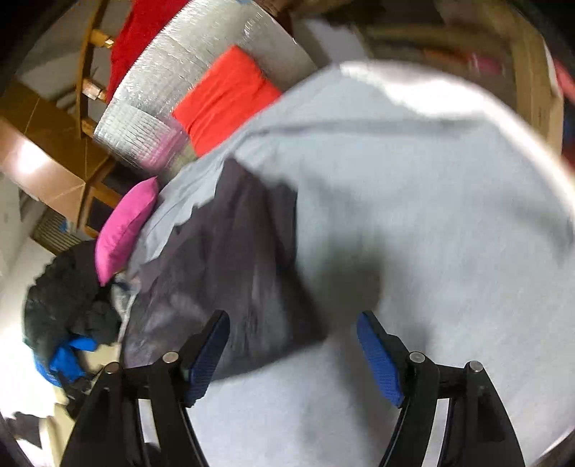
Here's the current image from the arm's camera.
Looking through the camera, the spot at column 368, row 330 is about 96 mm away.
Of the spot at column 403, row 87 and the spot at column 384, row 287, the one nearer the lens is the spot at column 384, row 287.
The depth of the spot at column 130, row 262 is 697 mm.
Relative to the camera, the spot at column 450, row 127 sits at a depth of 172 mm.
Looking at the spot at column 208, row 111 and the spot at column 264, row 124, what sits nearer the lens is the spot at column 264, row 124.
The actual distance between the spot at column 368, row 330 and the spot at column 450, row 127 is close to 240 mm.
